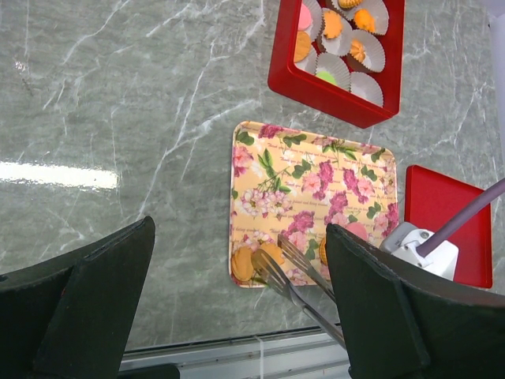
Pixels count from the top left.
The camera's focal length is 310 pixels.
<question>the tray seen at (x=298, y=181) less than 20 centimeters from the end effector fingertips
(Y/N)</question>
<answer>N.</answer>
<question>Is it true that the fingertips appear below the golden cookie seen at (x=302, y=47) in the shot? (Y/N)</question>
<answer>Y.</answer>
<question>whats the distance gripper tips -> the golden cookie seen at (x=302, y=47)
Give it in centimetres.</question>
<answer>It's 38.7 centimeters.</answer>
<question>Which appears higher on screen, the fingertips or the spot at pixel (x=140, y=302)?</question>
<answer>In the picture, the fingertips appear higher than the spot at pixel (x=140, y=302).</answer>
